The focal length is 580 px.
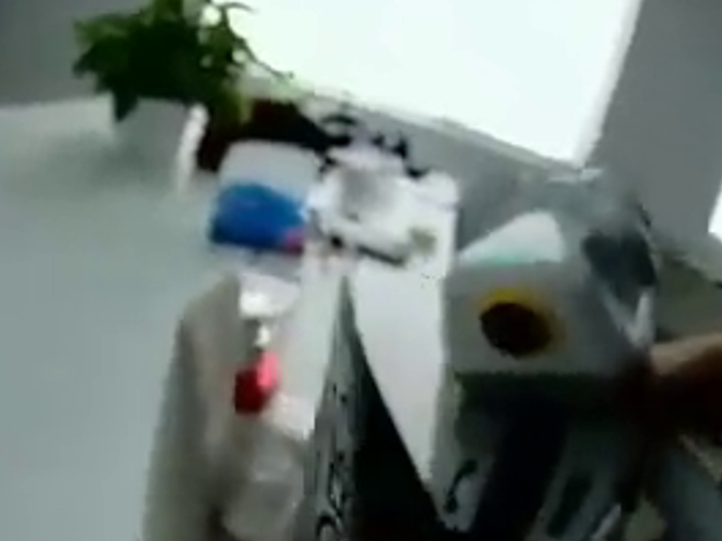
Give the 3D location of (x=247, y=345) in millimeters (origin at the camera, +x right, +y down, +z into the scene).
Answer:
(-45, 30, 228)

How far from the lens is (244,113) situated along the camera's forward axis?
105.8 cm

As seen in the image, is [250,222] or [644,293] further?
[250,222]

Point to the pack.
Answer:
[340,454]

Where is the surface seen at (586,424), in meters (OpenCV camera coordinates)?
(0.088, 0.058, 0.208)

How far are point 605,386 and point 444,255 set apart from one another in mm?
797

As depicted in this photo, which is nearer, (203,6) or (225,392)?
(225,392)

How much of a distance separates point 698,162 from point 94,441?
249.5cm

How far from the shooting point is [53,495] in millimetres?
289

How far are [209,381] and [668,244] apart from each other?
248.5 centimetres

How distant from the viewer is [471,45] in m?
2.167

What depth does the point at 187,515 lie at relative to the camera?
0.647 ft

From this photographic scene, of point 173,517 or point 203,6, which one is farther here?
point 203,6

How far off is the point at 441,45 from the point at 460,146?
422 millimetres

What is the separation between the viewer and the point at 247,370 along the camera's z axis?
23.5 centimetres

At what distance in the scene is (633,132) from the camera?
216.6cm

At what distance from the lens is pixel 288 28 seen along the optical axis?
220.5 cm

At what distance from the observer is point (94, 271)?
572 mm
